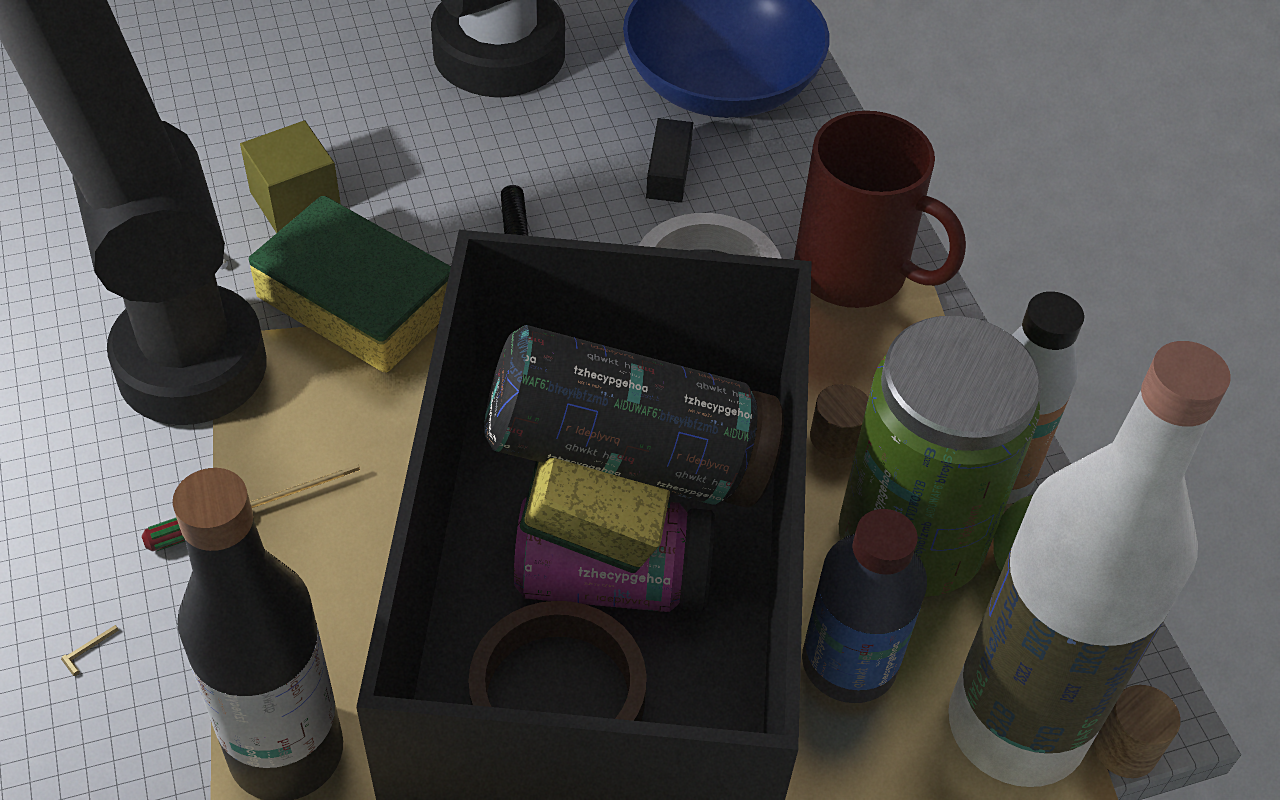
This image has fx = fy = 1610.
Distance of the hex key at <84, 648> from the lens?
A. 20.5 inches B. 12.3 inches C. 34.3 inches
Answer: C
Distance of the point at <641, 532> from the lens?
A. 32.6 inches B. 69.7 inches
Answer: A
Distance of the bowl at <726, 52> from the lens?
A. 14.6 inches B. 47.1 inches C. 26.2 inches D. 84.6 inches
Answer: B
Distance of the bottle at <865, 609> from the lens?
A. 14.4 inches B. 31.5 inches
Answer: B
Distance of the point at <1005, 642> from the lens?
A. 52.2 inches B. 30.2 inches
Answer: B
